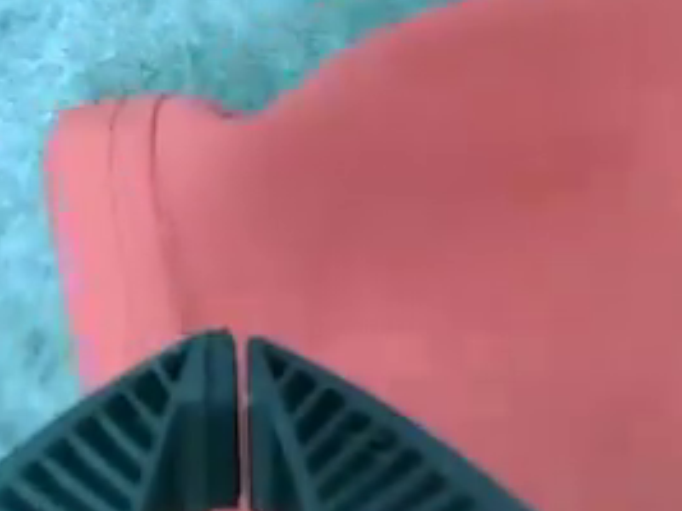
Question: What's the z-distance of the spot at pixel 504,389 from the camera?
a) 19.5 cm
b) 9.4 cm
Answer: a)

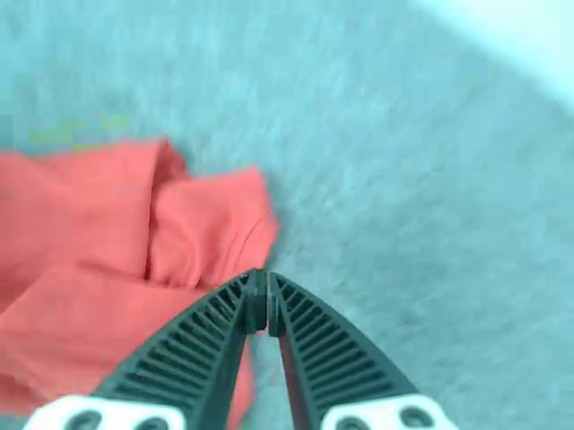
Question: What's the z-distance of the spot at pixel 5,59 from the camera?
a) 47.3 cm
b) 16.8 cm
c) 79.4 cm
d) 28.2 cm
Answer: d)

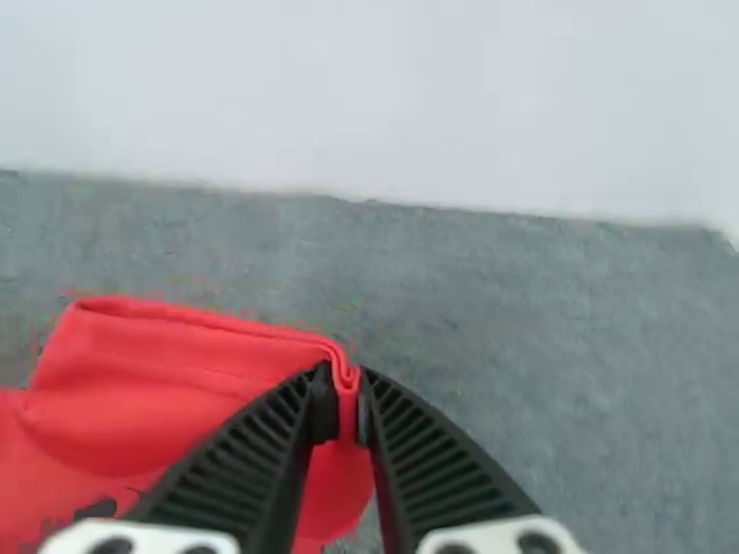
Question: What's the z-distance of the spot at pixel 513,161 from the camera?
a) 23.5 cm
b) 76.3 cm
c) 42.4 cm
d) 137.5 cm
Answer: c)

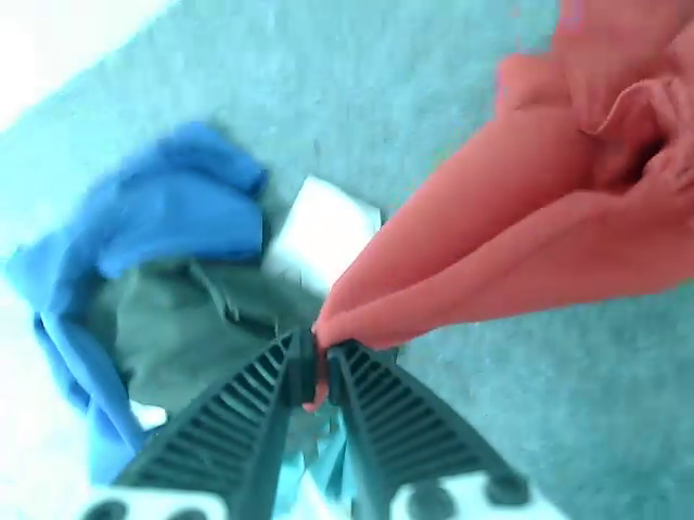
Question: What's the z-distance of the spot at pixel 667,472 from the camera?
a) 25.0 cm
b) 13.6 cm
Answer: a)

